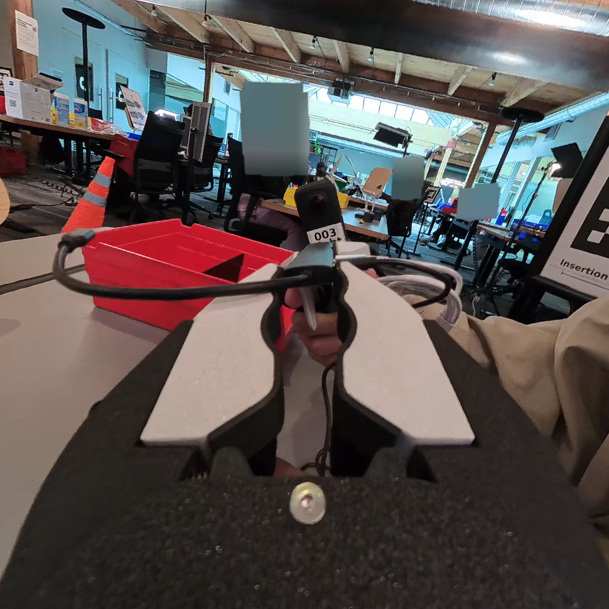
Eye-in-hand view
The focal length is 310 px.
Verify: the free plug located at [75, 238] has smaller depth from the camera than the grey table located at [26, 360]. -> Yes
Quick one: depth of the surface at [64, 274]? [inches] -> Close to 5.2 in.
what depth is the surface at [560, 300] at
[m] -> The camera is 3.203 m from the surface at [560, 300].
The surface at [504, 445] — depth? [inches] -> It's about 2.4 in away.
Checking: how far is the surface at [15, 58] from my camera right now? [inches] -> Looks like 165.0 in.
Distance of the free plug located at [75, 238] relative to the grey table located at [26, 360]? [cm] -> I'd say 26.6 cm.
